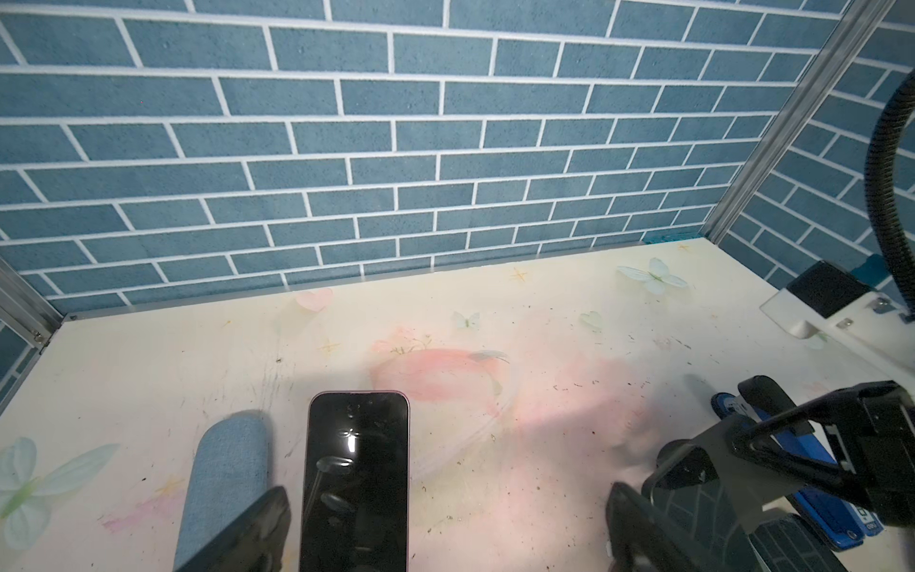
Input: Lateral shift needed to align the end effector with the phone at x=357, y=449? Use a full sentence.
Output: The left/right gap between the gripper fingers and the phone at x=357, y=449 measures 59 millimeters to the left.
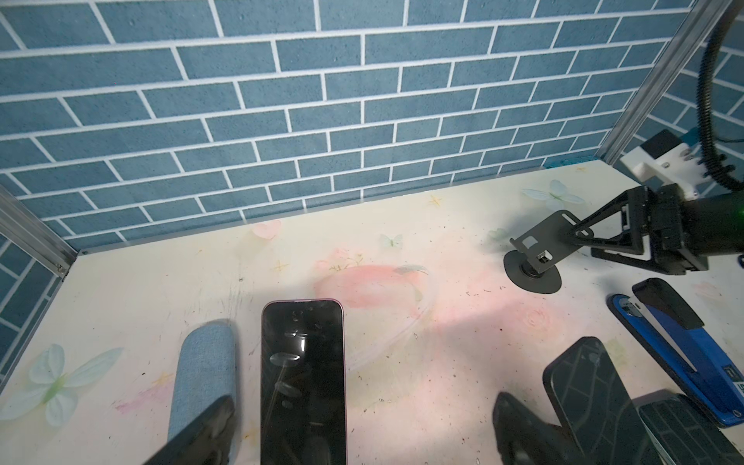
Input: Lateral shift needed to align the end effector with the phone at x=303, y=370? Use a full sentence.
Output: The left/right gap between the gripper fingers and the phone at x=303, y=370 measures 47 millimeters to the left.
